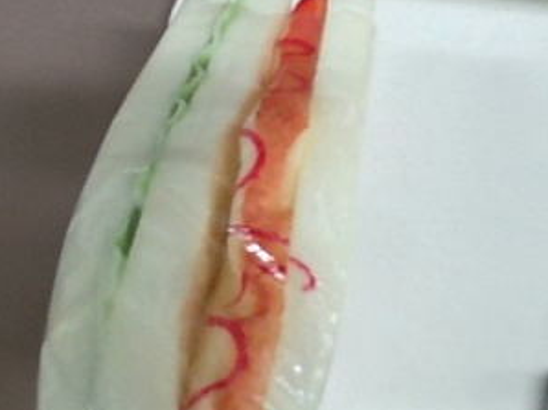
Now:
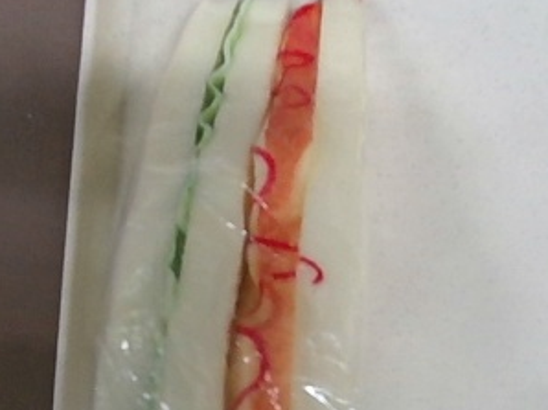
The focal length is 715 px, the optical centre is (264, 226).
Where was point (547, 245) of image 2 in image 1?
[495, 201]
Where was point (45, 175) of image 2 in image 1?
hidden
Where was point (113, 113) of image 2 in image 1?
hidden
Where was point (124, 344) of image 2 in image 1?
moved
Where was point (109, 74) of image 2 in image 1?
hidden
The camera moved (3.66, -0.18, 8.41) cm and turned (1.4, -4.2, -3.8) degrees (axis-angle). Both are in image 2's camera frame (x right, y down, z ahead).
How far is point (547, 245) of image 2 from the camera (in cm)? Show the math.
In image 1: (495, 201)
Lens distortion: small
Without the rotation = (495, 201) rotated by (-1.4, 4.2, 3.8) degrees = (555, 236)
Parallax in y = 236 - 245 = -9 px, too small to triangulate
Depth by eye: about 21.7 cm
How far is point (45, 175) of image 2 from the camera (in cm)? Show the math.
In image 1: hidden, so can't triangulate
Depth by eye: about 22.5 cm
